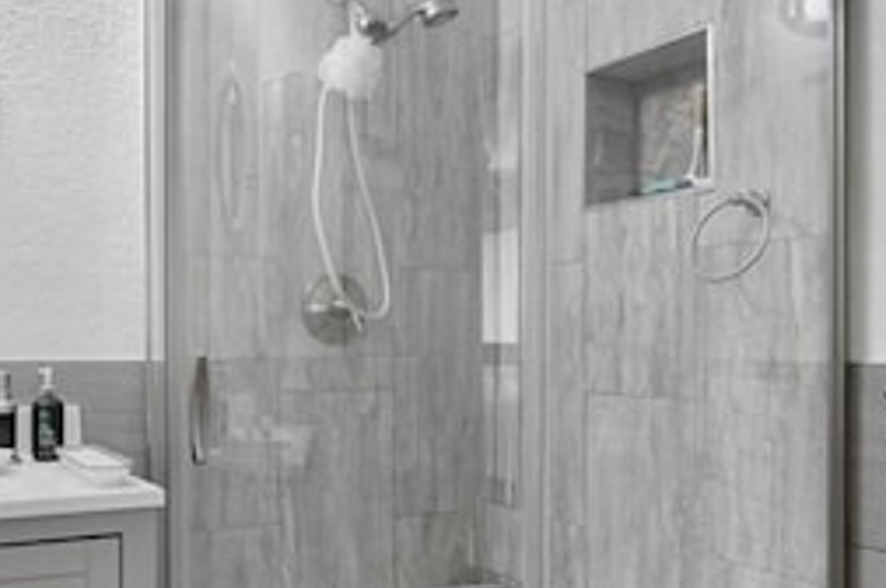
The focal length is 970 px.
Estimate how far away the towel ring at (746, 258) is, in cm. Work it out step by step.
Endpoints: (731, 192), (731, 282)
True span ≈ 14.3 cm
Apparent span = 282 − 192 = 90 px
Depth = focal length × true span / apparent span = 970 × 14.3 / 90 = 154.1 cm
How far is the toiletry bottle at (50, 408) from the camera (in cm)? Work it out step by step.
Endpoints: (47, 366), (46, 462)
True span ≈ 18.4 cm
Apparent span = √((47 − 46)² + (462 − 366)²) = 96 px
Depth = focal length × true span / apparent span = 970 × 18.4 / 96 = 185.9 cm
